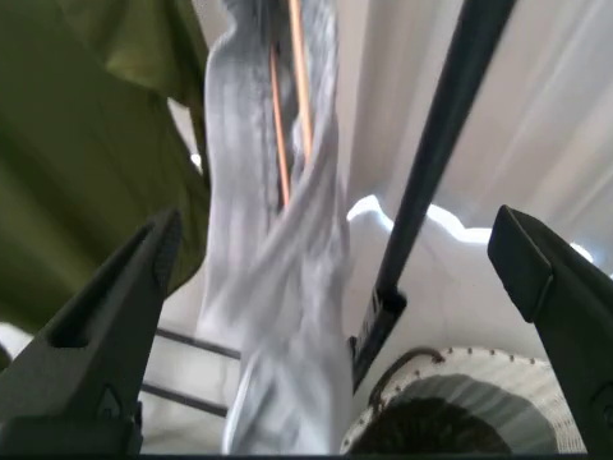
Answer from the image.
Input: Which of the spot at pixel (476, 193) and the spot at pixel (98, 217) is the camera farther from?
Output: the spot at pixel (476, 193)
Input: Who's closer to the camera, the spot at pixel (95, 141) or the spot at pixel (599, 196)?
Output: the spot at pixel (95, 141)
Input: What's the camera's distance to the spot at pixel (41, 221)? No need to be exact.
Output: 44 cm
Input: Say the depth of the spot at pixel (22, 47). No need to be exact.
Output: 37 cm
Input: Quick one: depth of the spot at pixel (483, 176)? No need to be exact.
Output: 113 cm
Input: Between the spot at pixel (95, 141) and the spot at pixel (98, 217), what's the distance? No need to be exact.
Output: 10 cm
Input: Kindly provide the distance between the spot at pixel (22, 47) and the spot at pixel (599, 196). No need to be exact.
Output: 123 cm
